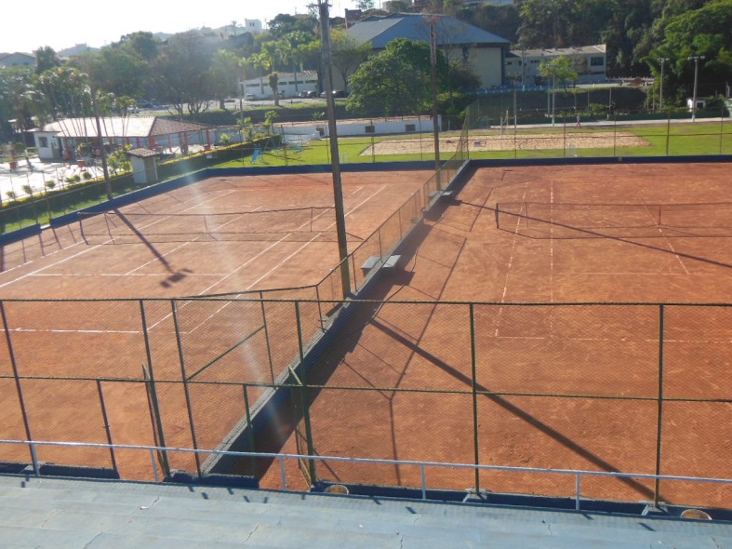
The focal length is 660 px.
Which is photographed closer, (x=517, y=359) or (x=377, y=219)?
(x=517, y=359)

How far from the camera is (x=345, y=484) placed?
10879mm

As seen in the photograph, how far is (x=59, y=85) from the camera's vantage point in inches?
2819

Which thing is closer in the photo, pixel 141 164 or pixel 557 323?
pixel 557 323

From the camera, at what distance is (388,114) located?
74.4 m

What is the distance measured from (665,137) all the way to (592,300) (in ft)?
134

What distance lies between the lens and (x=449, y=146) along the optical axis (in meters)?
54.7

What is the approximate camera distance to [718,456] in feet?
38.0

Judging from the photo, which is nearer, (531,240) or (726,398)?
(726,398)

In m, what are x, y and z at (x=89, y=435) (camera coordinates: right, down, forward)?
(-5.75, 3.34, 14.20)

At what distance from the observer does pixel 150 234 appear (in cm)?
3280

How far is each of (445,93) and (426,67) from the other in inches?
170

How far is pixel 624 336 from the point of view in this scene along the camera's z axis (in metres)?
16.7

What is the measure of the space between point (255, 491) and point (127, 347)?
9.39 metres

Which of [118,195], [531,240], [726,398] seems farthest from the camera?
[118,195]

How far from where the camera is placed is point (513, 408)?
545 inches

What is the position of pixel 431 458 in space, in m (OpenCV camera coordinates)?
(1.20, 3.37, 12.30)

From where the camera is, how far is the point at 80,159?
64220 mm

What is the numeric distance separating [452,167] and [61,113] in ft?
180

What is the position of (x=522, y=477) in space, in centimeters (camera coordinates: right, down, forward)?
(280, 362, 1192)

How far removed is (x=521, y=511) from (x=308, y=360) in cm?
736

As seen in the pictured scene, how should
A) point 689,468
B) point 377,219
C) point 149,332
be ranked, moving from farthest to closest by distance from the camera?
point 377,219, point 149,332, point 689,468

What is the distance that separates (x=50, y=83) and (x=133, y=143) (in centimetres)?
1694
